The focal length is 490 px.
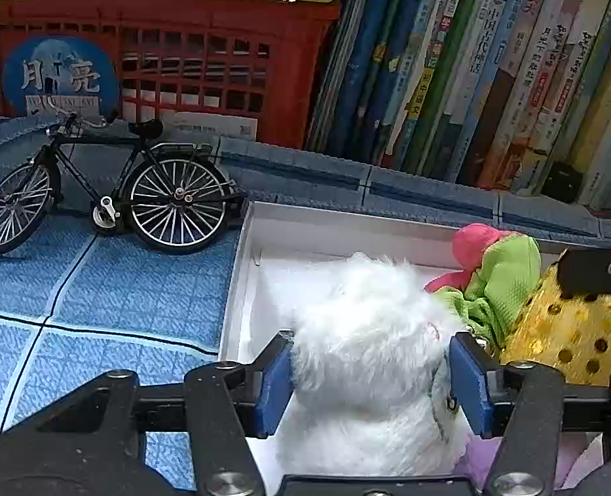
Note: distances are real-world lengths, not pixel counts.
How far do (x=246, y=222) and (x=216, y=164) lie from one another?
0.085 metres

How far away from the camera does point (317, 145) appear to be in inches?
14.00

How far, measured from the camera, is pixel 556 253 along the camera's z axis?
11.74 inches

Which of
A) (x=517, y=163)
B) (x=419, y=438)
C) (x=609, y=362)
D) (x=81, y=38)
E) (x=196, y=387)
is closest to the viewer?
(x=196, y=387)

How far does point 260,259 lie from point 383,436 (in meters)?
0.164

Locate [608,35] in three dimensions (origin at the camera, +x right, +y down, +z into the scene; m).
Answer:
(0.250, -0.180, 0.326)

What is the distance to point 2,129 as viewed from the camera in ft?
1.006

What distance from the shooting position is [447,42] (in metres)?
0.322

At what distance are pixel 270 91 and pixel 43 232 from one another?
17.2 cm

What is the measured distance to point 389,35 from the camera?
30.5 cm

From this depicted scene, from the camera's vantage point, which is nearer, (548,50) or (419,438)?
(419,438)

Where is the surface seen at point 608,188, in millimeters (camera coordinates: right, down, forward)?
(296, -57, 414)

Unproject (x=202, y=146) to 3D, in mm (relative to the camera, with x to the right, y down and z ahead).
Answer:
(-70, -66, 315)

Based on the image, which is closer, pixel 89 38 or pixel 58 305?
pixel 58 305

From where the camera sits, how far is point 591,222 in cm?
37.6

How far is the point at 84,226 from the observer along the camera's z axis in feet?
0.933

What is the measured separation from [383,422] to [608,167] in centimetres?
40.1

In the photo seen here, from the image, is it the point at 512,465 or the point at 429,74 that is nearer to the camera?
the point at 512,465

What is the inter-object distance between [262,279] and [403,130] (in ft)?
0.555

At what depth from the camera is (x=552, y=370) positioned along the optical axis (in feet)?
0.307

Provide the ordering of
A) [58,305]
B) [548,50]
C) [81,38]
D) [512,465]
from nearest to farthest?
1. [512,465]
2. [58,305]
3. [81,38]
4. [548,50]

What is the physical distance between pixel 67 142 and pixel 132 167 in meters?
0.049

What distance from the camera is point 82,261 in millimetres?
262
